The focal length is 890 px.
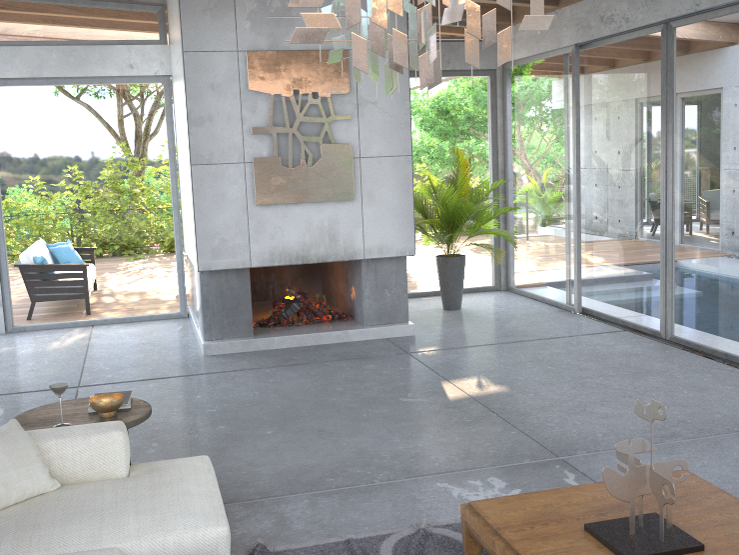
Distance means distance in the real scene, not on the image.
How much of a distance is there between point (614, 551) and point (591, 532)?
159 mm

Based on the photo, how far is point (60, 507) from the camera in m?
3.77

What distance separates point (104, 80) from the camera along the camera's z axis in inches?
374

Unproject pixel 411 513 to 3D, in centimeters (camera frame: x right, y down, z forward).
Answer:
(21, 115, 432)

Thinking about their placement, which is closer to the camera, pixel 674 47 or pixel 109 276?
pixel 674 47

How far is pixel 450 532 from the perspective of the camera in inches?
160

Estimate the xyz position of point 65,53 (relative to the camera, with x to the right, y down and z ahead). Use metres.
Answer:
(-3.20, -2.35, 9.34)

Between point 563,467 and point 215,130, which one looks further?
point 215,130

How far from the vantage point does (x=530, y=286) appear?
33.8 ft

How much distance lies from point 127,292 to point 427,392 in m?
4.65

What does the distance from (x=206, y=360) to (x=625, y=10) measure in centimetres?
483

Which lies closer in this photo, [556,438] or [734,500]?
[734,500]

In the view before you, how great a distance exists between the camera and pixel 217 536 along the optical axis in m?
3.57

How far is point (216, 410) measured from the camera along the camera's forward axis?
6252 millimetres

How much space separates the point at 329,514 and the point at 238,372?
3130 mm

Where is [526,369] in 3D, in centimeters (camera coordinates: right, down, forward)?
(125, 73, 702)

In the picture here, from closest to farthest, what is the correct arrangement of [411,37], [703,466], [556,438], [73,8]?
[411,37] < [703,466] < [556,438] < [73,8]

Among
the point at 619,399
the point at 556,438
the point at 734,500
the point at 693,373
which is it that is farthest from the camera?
the point at 693,373

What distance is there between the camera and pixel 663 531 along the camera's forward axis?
3.06 m

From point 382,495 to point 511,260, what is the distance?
6.57m

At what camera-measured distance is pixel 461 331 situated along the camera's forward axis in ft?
28.2

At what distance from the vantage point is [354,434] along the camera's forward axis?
5.58m

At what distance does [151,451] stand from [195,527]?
1946 mm
